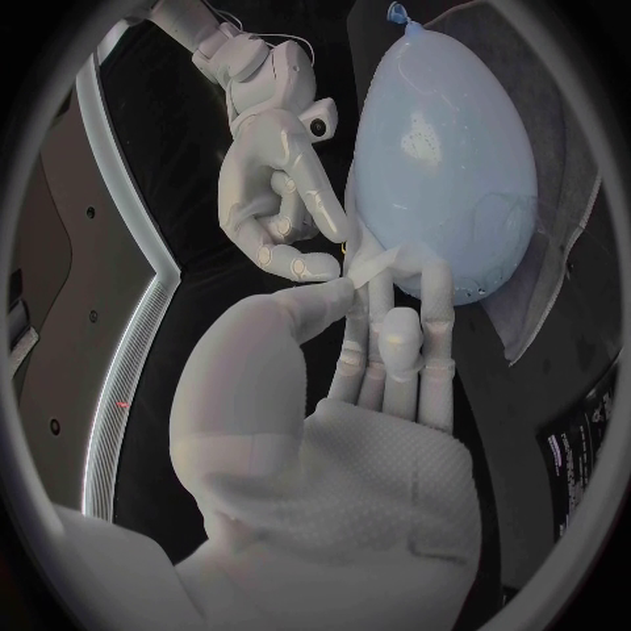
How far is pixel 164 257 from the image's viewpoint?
42.99 inches

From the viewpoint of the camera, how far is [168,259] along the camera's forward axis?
1127 mm

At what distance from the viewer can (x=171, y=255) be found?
1136 millimetres

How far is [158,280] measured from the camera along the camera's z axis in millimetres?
1039

